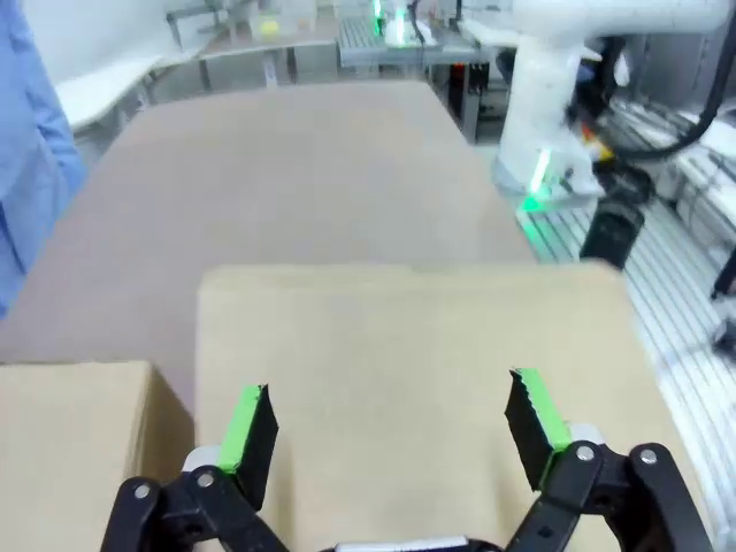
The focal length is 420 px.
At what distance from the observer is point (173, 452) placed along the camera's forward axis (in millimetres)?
214

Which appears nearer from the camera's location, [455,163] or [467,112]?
[455,163]

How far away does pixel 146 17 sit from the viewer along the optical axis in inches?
82.57

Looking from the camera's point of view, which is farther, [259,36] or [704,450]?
[259,36]

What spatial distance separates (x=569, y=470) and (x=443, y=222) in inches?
14.89

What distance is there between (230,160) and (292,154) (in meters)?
0.088

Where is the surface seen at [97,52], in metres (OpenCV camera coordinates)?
(-1.521, -1.291, 1.732)

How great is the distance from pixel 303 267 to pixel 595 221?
1.475 ft

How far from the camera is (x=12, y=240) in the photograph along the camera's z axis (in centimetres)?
39.0

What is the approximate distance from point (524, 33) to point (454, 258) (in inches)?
17.86

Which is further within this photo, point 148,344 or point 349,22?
point 349,22

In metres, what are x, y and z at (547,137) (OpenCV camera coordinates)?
(0.318, -0.256, 0.660)

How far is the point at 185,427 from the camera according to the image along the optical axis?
24.2 centimetres

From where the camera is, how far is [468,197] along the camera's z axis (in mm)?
474

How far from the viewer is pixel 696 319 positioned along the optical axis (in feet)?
1.690

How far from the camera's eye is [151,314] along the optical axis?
352 mm

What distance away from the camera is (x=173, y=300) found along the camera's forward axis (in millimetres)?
364

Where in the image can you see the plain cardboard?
(414, 380)
